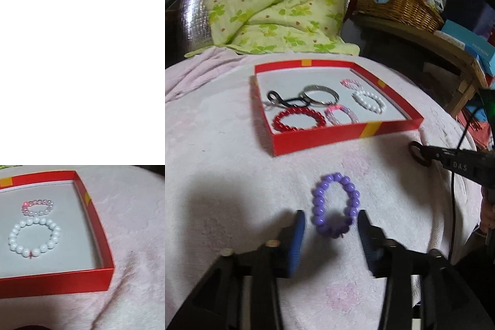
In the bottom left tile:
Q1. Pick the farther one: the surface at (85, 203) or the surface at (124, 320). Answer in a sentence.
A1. Out of the surface at (85, 203) and the surface at (124, 320), the one further from the camera is the surface at (85, 203).

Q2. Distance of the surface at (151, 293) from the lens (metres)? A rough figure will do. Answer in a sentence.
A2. The surface at (151, 293) appears at a camera distance of 0.16 meters.

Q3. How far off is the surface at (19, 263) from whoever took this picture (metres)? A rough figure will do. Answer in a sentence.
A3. Seen from the camera, the surface at (19, 263) lies at a depth of 0.17 meters.

